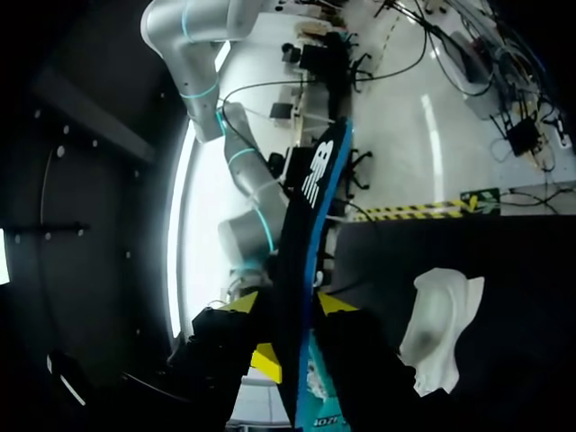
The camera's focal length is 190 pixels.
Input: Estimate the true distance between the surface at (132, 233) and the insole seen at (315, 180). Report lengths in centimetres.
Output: They're about 335.6 centimetres apart.
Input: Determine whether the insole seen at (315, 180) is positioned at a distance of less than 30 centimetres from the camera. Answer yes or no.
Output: Yes.
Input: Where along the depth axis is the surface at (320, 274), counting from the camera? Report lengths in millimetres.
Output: 2373 millimetres.
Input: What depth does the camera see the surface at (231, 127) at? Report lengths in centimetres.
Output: Approximately 47.2 centimetres.
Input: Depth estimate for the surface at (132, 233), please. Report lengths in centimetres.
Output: I'd say 230.7 centimetres.
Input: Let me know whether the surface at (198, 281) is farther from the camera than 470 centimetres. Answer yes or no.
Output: No.
